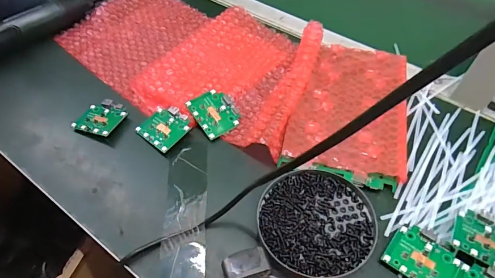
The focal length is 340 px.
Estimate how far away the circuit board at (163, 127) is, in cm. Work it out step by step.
Edges: (146, 141), (179, 110)
True size ≈ 5.5 cm
Size in the image = √((179 − 146)² + (141 − 110)²) = 45 px
Distance = focal length × true size / size in the image = 340 × 5.5 / 45 = 41.6 cm
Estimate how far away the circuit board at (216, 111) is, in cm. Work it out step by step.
Edges: (204, 93), (226, 133)
True size ≈ 5.7 cm
Size in the image = √((226 − 204)² + (133 − 93)²) = 46 px
Distance = focal length × true size / size in the image = 340 × 5.7 / 46 = 42.1 cm
